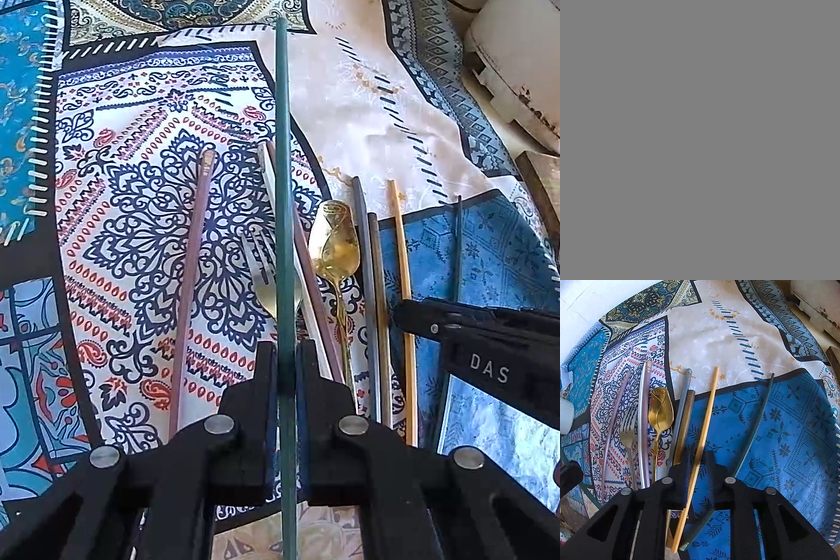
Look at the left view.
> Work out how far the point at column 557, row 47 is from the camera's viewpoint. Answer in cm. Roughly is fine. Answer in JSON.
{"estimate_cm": 24}
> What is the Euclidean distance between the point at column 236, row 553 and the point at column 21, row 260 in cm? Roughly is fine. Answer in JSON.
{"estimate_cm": 20}
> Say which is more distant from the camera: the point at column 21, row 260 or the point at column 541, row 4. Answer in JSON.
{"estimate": "point at column 541, row 4"}
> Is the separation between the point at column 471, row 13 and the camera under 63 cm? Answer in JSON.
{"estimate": true}
